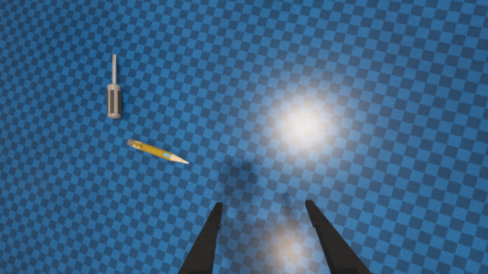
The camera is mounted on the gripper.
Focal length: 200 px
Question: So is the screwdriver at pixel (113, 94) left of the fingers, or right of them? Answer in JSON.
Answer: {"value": "left"}

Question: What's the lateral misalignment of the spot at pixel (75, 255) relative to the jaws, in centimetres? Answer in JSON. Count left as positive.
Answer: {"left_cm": 25.3}

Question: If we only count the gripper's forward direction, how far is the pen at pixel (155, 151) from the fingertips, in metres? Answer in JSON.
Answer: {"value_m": 0.113}

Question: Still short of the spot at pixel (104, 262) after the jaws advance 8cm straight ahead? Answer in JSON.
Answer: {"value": false}

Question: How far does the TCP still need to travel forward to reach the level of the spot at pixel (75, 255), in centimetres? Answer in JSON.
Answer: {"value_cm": 6.4}

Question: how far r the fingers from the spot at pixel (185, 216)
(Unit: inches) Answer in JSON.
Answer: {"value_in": 6.0}

